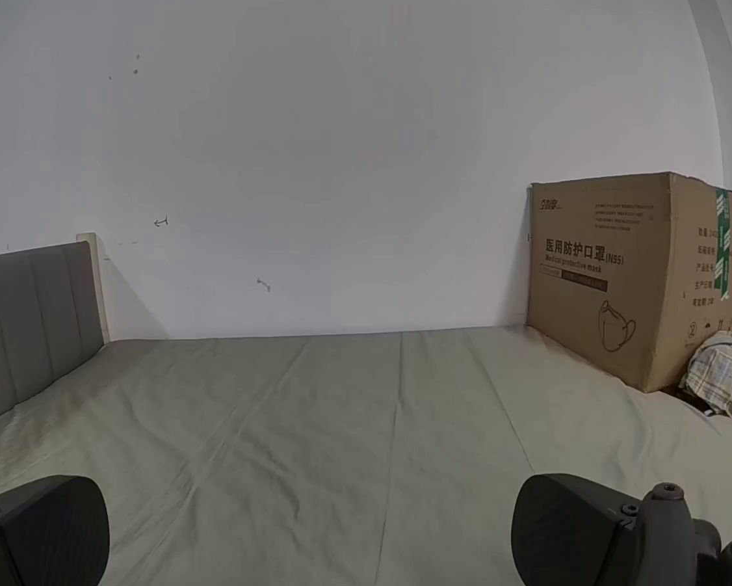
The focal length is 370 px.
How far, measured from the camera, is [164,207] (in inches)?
40.75

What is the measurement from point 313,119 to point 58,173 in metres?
0.931

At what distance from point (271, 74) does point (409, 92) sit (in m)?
0.437

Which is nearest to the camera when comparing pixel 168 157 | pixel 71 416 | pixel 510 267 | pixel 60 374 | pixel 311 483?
pixel 311 483

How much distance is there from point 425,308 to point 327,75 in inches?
32.04

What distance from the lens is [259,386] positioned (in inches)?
30.50

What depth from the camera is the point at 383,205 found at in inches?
44.55

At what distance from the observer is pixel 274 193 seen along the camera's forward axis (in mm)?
1079

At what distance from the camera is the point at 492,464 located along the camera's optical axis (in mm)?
510

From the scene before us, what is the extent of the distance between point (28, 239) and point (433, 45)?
5.260 ft

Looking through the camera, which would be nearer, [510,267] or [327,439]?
[327,439]

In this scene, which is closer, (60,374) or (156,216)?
(60,374)

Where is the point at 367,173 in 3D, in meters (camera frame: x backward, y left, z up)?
(-1.105, -0.011, 0.369)

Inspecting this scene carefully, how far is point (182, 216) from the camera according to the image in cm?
105.0

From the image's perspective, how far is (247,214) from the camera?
108.0 cm

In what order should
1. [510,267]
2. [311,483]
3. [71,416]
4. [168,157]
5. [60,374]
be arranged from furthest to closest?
[510,267], [168,157], [60,374], [71,416], [311,483]

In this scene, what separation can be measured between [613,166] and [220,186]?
4.693 ft

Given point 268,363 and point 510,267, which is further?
point 510,267

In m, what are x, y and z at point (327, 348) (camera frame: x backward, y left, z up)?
(-1.035, 0.106, -0.157)

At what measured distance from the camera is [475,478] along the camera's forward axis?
1.574 ft

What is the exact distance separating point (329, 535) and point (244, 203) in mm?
959

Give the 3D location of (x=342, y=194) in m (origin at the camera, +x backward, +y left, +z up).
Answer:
(-1.108, 0.069, 0.302)

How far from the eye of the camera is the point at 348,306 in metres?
1.177
